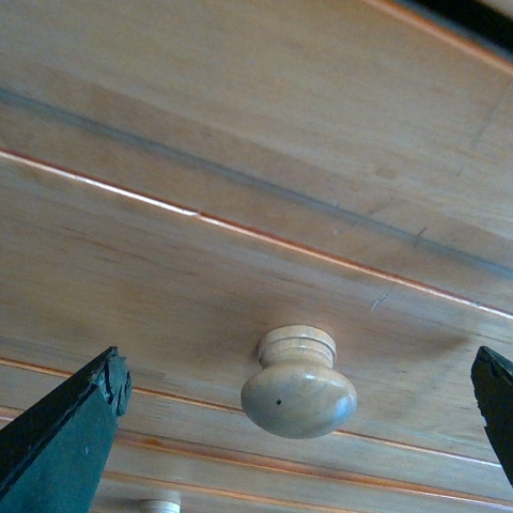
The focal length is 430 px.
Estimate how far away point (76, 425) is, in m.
0.076
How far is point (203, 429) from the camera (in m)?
0.142
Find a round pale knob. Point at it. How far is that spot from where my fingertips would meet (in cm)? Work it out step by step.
Where the fingertips would meet: at (288, 357), depth ~ 10.0 cm
Round pale knob: at (299, 384), depth ~ 8.6 cm
Ahead = object depth - fingertip depth = 8.6 - 10.0 = -1.4 cm
Right of the fingertips ~ 0.1 cm
Down from the fingertips ~ 0.2 cm
Distance = sqrt(ahead**2 + right**2 + down**2) = sqrt((-1.4)**2 + 0.1**2 + 0.2**2) = 1.4 cm
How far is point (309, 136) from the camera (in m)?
0.064
